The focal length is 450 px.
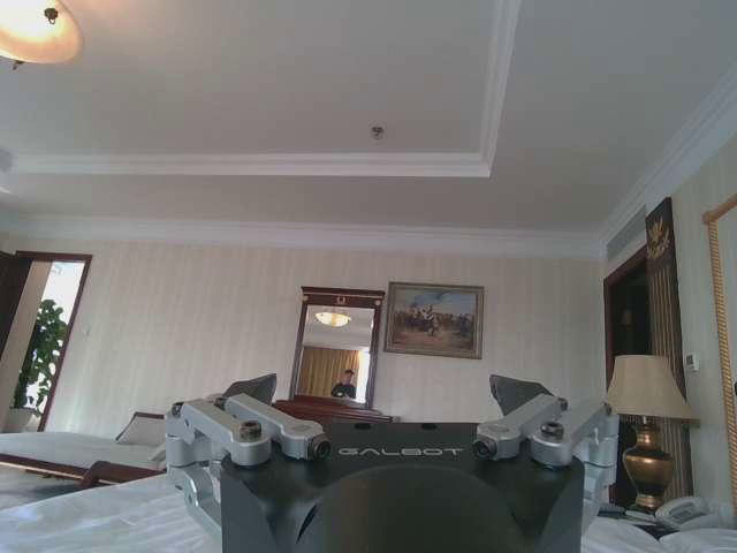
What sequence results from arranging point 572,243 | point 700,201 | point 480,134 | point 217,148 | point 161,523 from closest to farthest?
point 161,523
point 700,201
point 480,134
point 217,148
point 572,243

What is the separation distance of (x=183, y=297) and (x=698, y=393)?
3.99 metres

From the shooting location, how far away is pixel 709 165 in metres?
2.19

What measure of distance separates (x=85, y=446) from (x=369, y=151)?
311.5cm

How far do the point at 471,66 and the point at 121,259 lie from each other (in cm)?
386.9

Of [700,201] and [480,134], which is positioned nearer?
[700,201]

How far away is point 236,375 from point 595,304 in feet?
10.09

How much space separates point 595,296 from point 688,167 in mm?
1461

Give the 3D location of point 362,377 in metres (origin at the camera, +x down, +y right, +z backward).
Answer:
(0.817, -0.016, -3.773)

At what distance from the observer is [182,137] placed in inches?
126.19

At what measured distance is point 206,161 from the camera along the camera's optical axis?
344.9cm

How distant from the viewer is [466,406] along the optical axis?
3599 millimetres

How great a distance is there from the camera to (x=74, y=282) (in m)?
4.76

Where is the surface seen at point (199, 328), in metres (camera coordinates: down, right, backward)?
(0.460, -1.527, -4.189)

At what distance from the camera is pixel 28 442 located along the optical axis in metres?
3.43

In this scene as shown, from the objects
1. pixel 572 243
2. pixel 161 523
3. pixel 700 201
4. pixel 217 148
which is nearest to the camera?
pixel 161 523

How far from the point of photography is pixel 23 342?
4.82 meters

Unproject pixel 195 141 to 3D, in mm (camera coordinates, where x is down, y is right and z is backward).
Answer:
(-998, -1217, -3240)

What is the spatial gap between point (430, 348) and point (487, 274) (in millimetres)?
803

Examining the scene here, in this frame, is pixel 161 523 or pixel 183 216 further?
pixel 183 216

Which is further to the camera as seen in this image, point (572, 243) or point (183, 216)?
point (183, 216)

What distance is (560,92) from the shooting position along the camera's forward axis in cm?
221.9

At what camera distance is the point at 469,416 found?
11.507ft
